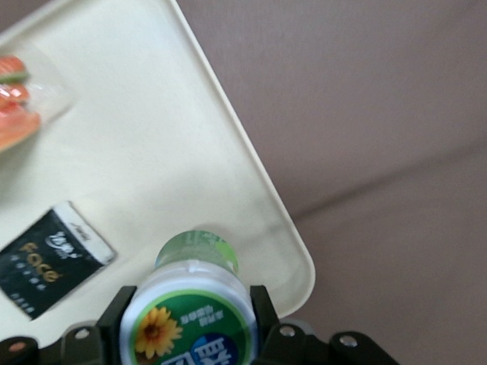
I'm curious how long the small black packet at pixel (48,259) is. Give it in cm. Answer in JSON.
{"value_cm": 7.5}
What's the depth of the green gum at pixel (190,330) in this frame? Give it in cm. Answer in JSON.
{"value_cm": 11.9}
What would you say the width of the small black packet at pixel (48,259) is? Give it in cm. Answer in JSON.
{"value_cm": 5.2}
